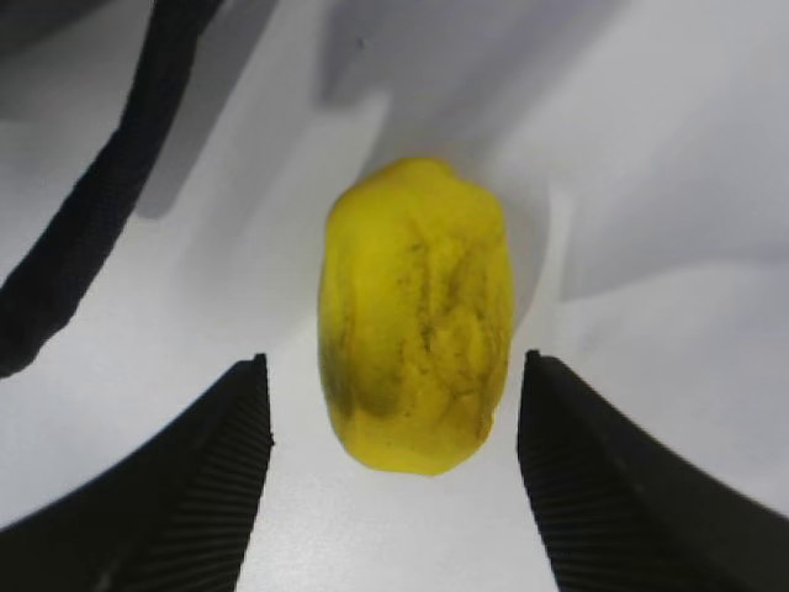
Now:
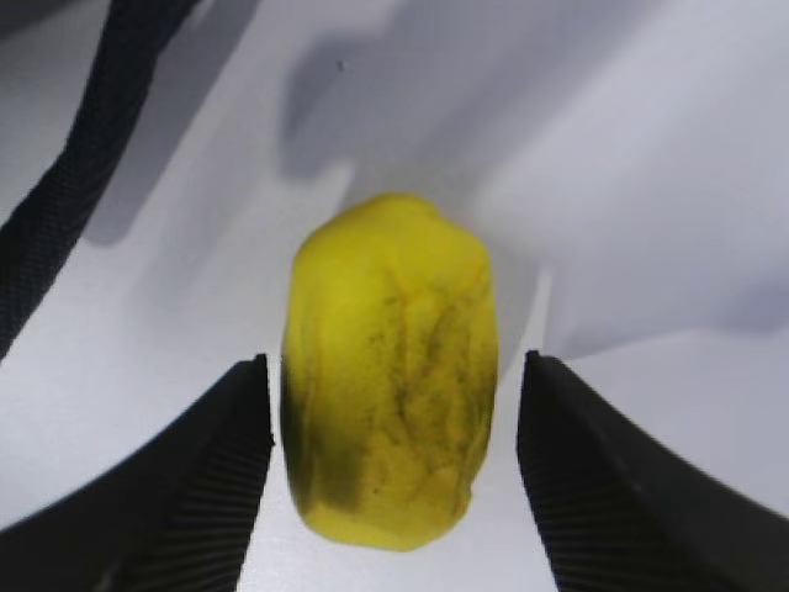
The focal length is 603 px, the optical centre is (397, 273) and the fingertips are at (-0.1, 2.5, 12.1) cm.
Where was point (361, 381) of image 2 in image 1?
[391, 318]
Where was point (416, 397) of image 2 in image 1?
[439, 332]
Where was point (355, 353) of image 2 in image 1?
[385, 294]
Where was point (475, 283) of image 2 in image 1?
[489, 232]
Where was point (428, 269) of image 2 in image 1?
[447, 220]
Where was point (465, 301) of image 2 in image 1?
[481, 247]
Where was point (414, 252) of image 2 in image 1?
[434, 205]
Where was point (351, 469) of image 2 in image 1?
[385, 396]
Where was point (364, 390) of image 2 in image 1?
[394, 326]
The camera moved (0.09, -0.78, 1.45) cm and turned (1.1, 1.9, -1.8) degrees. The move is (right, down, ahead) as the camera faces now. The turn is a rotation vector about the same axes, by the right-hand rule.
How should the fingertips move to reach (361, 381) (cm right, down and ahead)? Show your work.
In image 1: (391, 318)
Lens distortion: small
With the camera's turn undone = (391, 318) rotated by (-1.1, -1.9, 1.8) degrees = (369, 329)
Shift in y = 329 - 381 = -52 px
Pixels from centre = 329 - 273 = 56 px
Depth = (focal length · move down - pixels from centre · move ahead) / shift = (603 · (-0.78) - 56 · 1.45) / (-52) = (-470.34 - 81.2) / (-52) = -551.54 / (-52) = 10.6 cm
Right of the camera = (x - centre x) · depth / focal length = (361 - 397) · 10.6 / 603 = -0.6 cm
Down from the camera = (y - centre y) · depth / focal length = (381 - 273) · 10.6 / 603 = 1.9 cm
Offset = (right, down, depth) - fingertips = (-0.6, 1.9, 10.6) - (-0.1, 2.5, 12.1) = (-0.5, -0.6, -1.5) cm
Between the fingers? maybe
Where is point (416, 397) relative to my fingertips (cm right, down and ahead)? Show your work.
In image 1: (439, 332)
Lens distortion: small
With the camera's turn undone = (439, 332) rotated by (-1.1, -1.9, 1.8) degrees = (417, 345)
Shift in y = 345 - 397 = -52 px
Pixels from centre = 345 - 273 = 72 px
Depth = (focal length · move down - pixels from centre · move ahead) / shift = (603 · (-0.78) - 72 · 1.45) / (-52) = (-470.34 - 104.4) / (-52) = -574.74 / (-52) = 11.1 cm
Right of the camera = (x - centre x) · depth / focal length = (416 - 397) · 11.1 / 603 = 0.3 cm
Down from the camera = (y - centre y) · depth / focal length = (397 - 273) · 11.1 / 603 = 2.3 cm
Offset = (right, down, depth) - fingertips = (0.3, 2.3, 11.1) - (-0.1, 2.5, 12.1) = (0.4, -0.2, -1.0) cm
Between the fingers? yes
